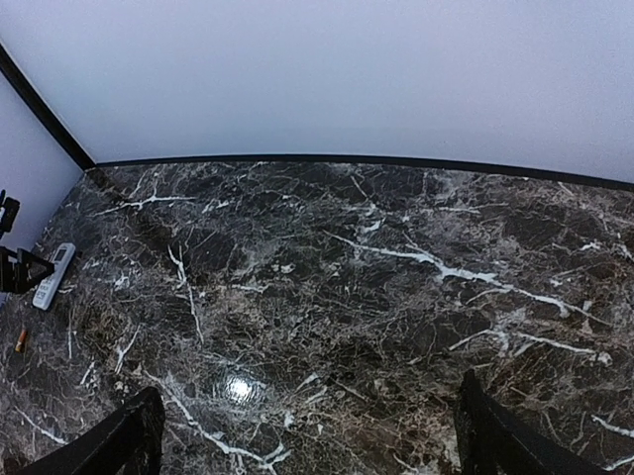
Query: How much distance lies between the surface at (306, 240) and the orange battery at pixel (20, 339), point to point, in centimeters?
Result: The distance is about 54.2 centimetres.
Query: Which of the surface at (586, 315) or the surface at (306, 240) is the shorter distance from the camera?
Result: The surface at (586, 315) is nearer the lens.
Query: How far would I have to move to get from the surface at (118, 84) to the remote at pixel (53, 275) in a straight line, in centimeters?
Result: About 35.8 centimetres.
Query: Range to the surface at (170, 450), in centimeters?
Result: It's 28.5 centimetres away.
